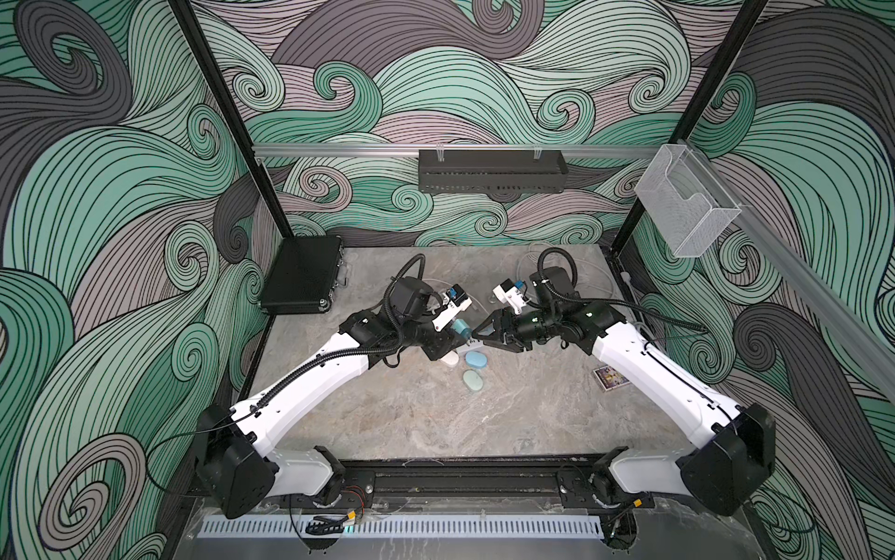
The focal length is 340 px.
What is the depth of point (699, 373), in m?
0.886
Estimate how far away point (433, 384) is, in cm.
91.1
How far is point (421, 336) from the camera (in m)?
0.631
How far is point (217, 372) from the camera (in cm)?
85.6
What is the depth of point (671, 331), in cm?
99.1
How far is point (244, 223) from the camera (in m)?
0.969
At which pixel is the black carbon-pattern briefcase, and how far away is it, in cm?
(305, 272), 109.1 cm
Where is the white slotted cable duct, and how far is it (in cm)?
(588, 524), 71.2 cm
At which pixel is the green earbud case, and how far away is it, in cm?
(471, 379), 90.4 cm
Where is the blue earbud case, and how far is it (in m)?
(475, 359), 0.931 m
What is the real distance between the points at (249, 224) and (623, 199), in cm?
118.0
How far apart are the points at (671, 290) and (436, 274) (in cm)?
71.5
